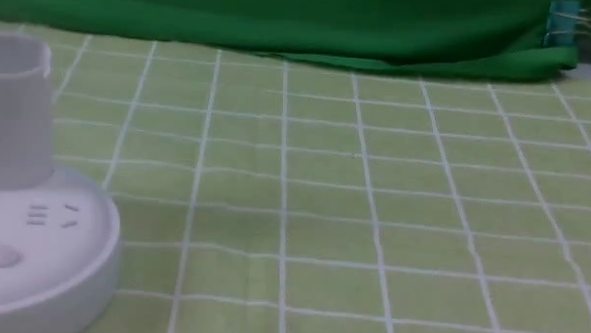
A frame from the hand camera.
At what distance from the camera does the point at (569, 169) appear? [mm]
~549 mm.
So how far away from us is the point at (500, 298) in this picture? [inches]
~16.7 in.
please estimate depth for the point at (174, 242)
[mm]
~432 mm.
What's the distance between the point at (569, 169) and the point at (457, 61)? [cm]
~14.1 cm.
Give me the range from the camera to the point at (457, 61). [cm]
~65.6 cm.
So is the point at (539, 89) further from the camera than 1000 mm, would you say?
No.
